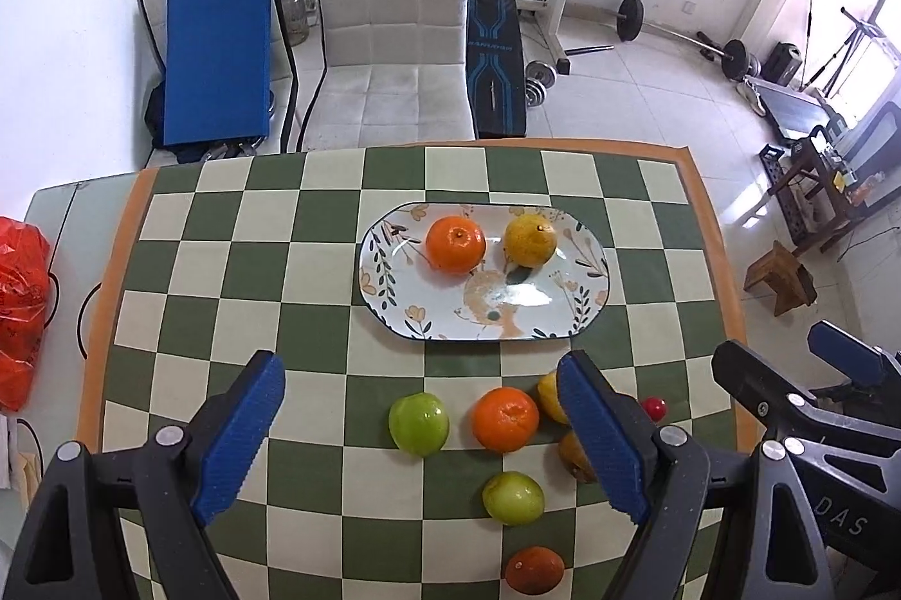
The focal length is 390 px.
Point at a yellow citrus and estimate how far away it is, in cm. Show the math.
Pixel: (530, 241)
Edges: (529, 212), (529, 268)
Size in the image = 268 − 212 = 56 px
Real size ≈ 5.9 cm
Distance from the camera = focal length × real size / size in the image = 390 × 5.9 / 56 = 41.1 cm
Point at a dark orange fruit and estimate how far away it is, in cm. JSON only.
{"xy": [535, 569], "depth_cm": 25.1}
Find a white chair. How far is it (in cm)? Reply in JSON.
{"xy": [393, 35], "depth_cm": 96.4}
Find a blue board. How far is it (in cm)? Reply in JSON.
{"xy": [220, 60], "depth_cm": 80.1}
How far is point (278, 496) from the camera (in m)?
0.321
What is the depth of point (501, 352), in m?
0.395
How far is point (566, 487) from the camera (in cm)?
32.8
